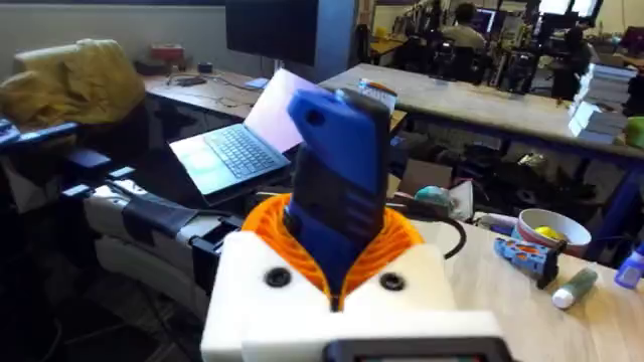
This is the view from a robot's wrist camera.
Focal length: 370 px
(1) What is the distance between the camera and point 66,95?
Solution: About 139.9 centimeters.
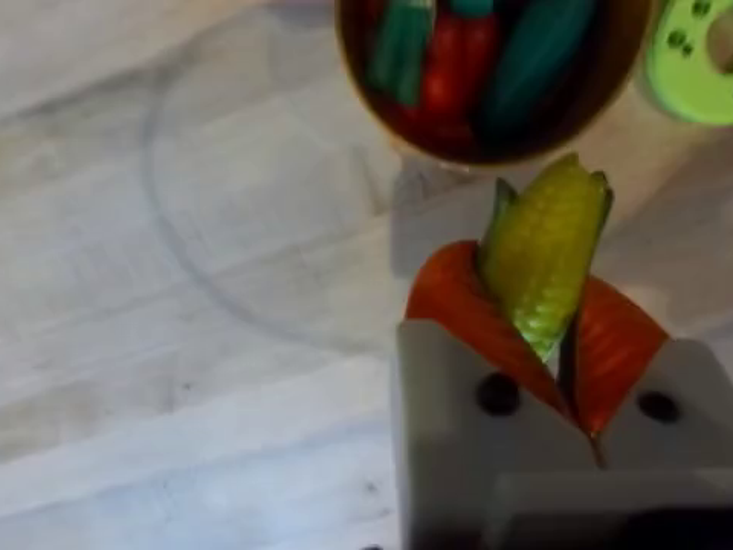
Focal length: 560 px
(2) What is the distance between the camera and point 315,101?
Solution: About 36.6 centimeters.
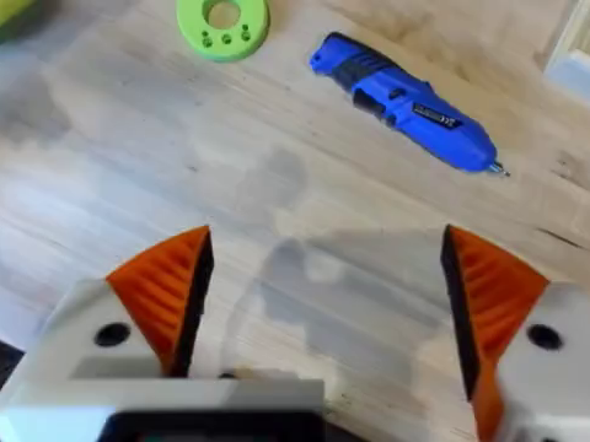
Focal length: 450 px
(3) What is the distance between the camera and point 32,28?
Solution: About 46.6 centimeters.
